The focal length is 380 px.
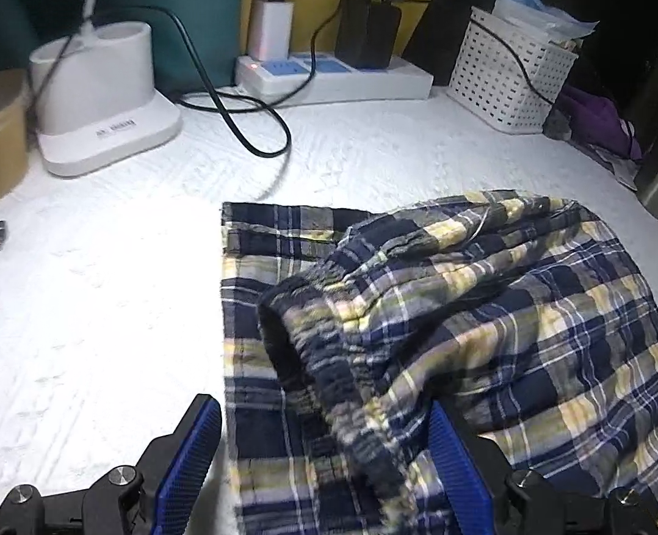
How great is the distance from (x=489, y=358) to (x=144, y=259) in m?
0.154

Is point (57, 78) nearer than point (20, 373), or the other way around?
point (20, 373)

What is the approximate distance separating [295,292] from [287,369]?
3.0 centimetres

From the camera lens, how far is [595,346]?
5.19 inches

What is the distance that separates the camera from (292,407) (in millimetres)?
122

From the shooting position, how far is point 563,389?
0.119 metres

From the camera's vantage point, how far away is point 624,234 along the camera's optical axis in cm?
27.9

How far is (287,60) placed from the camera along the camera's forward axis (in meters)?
0.294

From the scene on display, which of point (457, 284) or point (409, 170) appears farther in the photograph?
point (409, 170)

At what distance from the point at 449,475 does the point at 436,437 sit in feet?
0.048

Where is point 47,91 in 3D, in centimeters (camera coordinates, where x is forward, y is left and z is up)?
(17.6, 18.5, 12.4)

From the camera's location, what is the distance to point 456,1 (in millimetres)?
301

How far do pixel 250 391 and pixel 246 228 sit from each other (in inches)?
2.97

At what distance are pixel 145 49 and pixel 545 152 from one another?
15.21 inches

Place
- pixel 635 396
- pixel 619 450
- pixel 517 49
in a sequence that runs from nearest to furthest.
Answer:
pixel 619 450 < pixel 635 396 < pixel 517 49

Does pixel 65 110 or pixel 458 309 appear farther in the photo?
pixel 65 110

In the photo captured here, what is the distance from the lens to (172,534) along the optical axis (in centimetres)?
6.0

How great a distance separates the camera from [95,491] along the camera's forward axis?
5.8cm

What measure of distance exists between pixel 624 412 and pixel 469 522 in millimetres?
115

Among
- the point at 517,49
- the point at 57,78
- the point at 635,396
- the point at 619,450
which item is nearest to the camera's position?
the point at 619,450

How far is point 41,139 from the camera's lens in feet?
0.642

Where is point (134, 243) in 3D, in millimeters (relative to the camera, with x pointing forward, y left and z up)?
(168, 97, 14)

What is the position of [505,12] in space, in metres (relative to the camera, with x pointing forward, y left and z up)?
(0.265, -0.166, 0.248)
